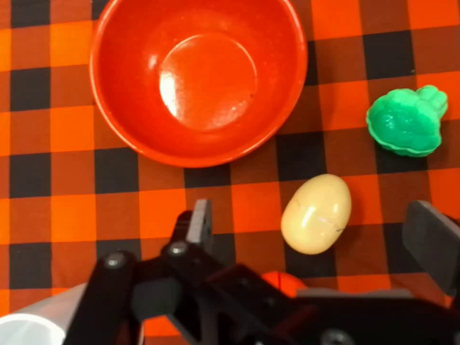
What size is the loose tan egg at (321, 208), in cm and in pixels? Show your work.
Physical size: about 6.3 cm
Edge pixels: (294, 249), (341, 178)
Size in pixels = sqrt((341 - 294)^2 + (249 - 178)^2) = 85 px
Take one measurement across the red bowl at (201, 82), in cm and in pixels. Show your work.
Physical size: about 15.6 cm
Edge pixels: (91, 83), (303, 83)
Size in pixels = 303 - 91 = 212 px
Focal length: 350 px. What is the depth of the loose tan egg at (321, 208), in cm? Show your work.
Depth = focal length * physical size / size in pixels = 350 * 6.3 / 85 = 25.9 cm
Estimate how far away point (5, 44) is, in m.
0.334
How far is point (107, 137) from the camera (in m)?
0.314
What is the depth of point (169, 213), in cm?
30.2
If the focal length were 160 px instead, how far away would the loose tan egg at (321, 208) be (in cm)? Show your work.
Depth = focal length * physical size / size in pixels = 160 * 6.3 / 85 = 11.9 cm
